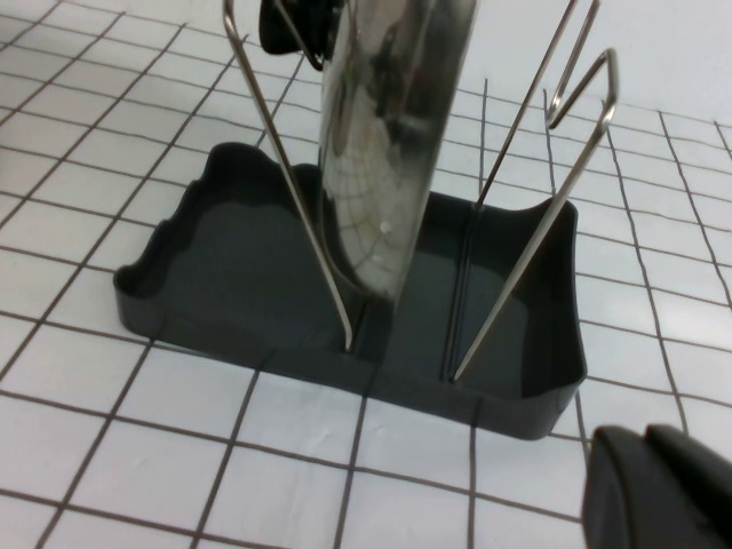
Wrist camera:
depth from camera for the dark grey tray at <246, 287>
I need it in millimeters. Leave out the unit.

343

Determine whether pixel <310, 255> is positioned at a distance of less than 800 millimetres from the camera. (yes/no)

Yes.

From where this photo was taken, how far away is pixel <243, 192> (millimeters)? Leave out the unit.

395

From where this photo was taken, how far away is pixel <524, 327> (millimeters)? Leave out the unit.

353

What distance is pixel <581, 491> from the camera at (millimeters)? Leave out the unit.

290

Pixel <157, 310> or pixel <539, 283>: which one is farther away from the camera?

pixel <539, 283>

What's the distance to pixel <82, 255> from the camera position (millimeters)? Leave out the unit.

343

